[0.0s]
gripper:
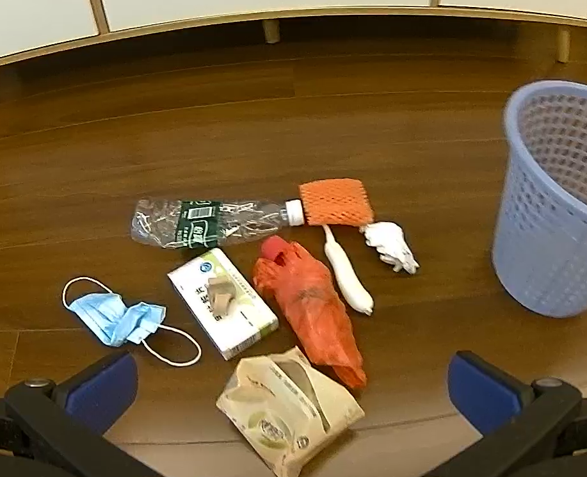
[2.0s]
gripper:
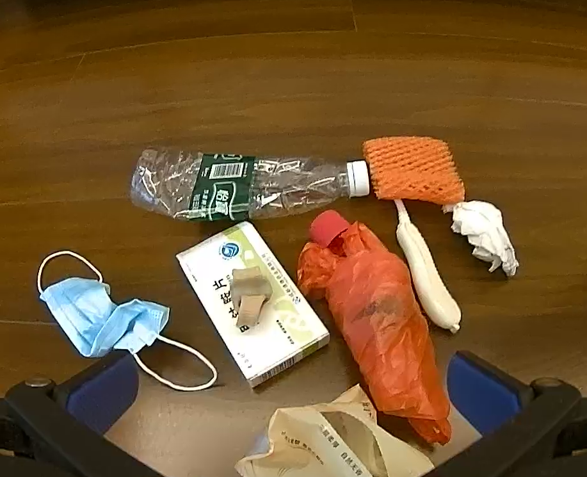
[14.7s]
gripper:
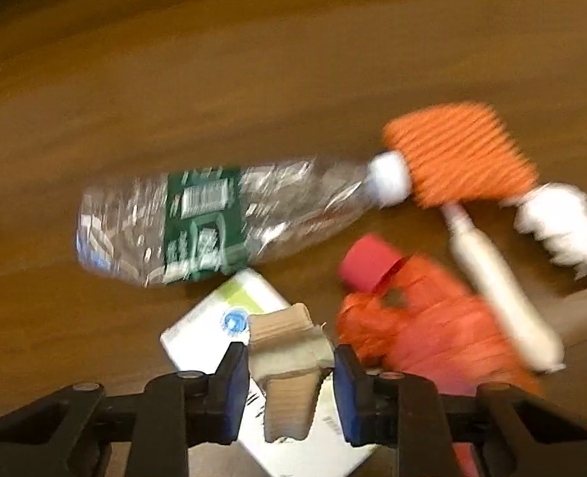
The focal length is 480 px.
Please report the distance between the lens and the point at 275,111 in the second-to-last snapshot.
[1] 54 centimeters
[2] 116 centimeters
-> [1] 54 centimeters
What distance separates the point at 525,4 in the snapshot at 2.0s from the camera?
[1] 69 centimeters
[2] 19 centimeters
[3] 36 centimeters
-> [1] 69 centimeters
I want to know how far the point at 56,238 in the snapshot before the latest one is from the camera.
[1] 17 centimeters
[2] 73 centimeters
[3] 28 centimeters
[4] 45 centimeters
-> [4] 45 centimeters
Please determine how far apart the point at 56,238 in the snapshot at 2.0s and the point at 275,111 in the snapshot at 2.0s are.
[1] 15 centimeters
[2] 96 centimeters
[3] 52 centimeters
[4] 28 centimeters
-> [4] 28 centimeters
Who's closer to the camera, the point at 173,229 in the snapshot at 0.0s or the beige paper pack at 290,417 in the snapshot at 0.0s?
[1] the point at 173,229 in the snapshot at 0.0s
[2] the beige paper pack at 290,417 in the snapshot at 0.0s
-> [2] the beige paper pack at 290,417 in the snapshot at 0.0s
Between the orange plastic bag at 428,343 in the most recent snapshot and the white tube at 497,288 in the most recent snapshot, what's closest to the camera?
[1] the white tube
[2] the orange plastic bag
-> [2] the orange plastic bag
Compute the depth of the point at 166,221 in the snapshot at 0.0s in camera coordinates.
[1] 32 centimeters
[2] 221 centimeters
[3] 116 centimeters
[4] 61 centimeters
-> [4] 61 centimeters
